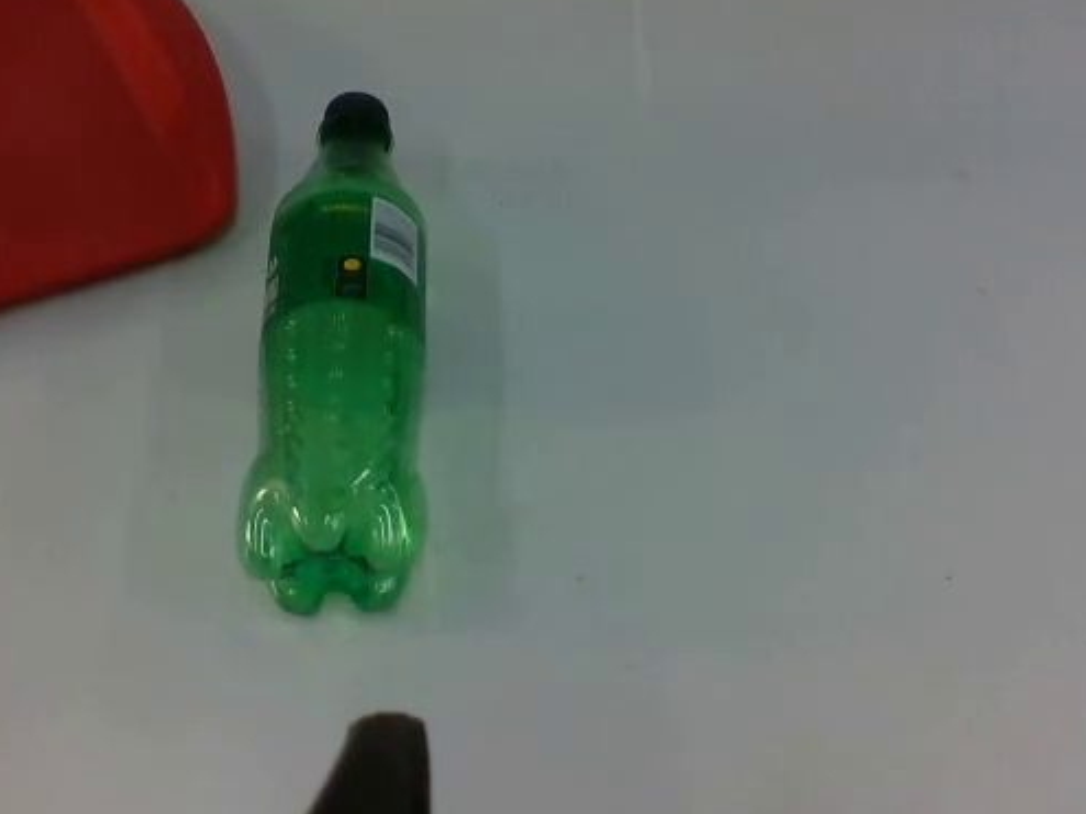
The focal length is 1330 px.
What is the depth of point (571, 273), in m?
0.562
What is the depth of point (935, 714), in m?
0.431
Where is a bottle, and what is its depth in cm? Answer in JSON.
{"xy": [332, 494], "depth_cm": 42.6}
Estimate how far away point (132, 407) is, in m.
0.518
